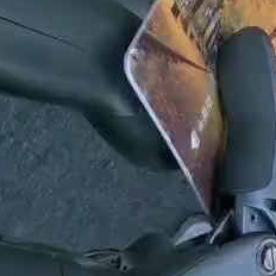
How far back from the lens is the spot at (x=94, y=218)? Tell me briefly.
The depth is 1.33 m.
distance camera the spot at (x=99, y=243)
Tell me briefly.
Its depth is about 1.39 m.
From where this photo was taken, how far away is the spot at (x=79, y=127)? Tell me briefly.
Its depth is about 1.16 m.
Is distance camera to the spot at (x=44, y=189) smaller than 3 m?
yes
how far is the spot at (x=79, y=127) from the spot at (x=99, y=243) in real life
Tell me briefly.
Somewhere around 0.38 m.
How far is the spot at (x=60, y=135) from where the picture was taken? Tell me briefly.
I'd estimate 1.16 m.
Please tell me the depth of the spot at (x=78, y=220) as seen from the camera. Tell me briefly.
The camera is 1.32 m from the spot at (x=78, y=220).
